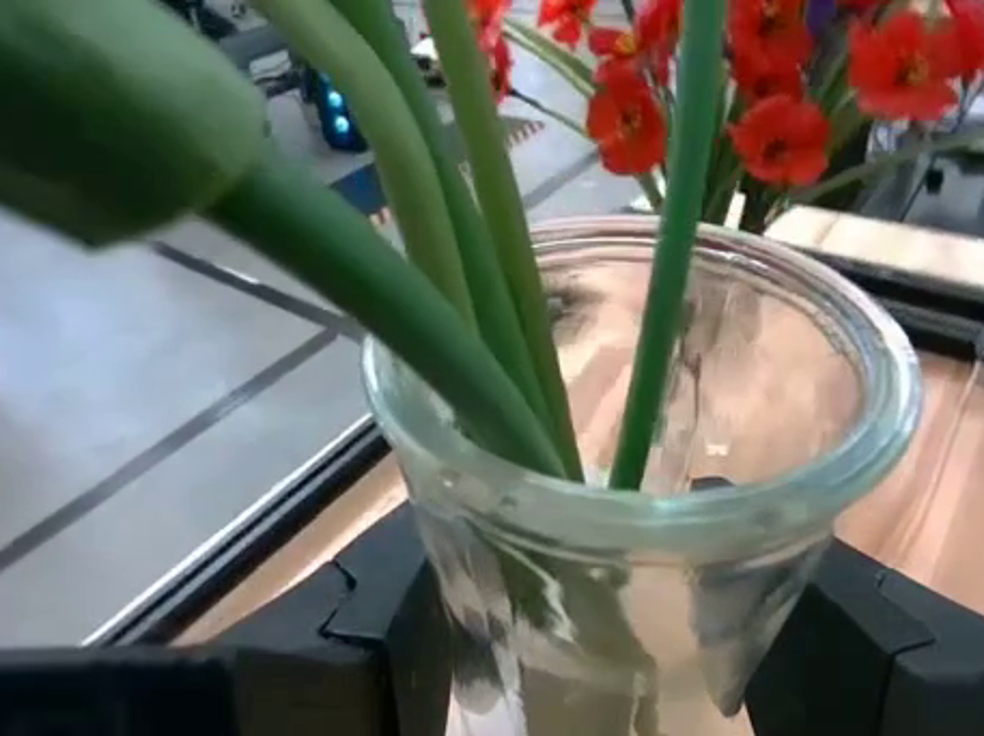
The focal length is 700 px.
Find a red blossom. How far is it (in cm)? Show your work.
Location: (780, 132)
Edges: (733, 139), (827, 139)
Span in the image = 827 - 733 = 94 px
Physical span ≈ 3.1 cm
Distance from the camera = focal length × physical span / span in the image = 700 × 3.1 / 94 = 23.1 cm
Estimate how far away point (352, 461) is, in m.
0.455
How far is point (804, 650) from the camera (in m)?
0.074
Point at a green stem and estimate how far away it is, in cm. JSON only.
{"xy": [655, 358], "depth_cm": 8.0}
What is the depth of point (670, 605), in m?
0.064
